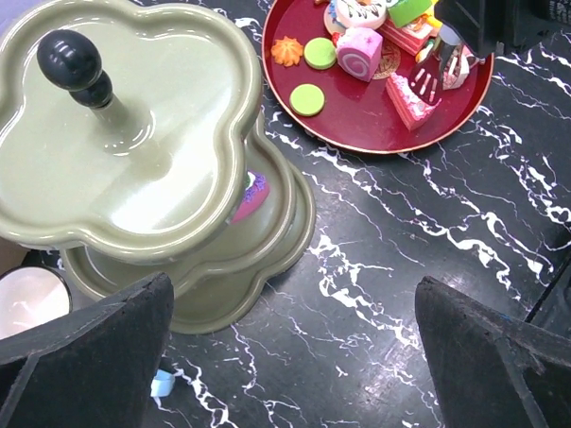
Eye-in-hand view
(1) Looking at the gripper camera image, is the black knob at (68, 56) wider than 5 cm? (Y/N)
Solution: N.
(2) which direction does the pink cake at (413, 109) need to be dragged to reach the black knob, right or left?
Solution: left
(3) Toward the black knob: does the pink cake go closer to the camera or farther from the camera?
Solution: closer
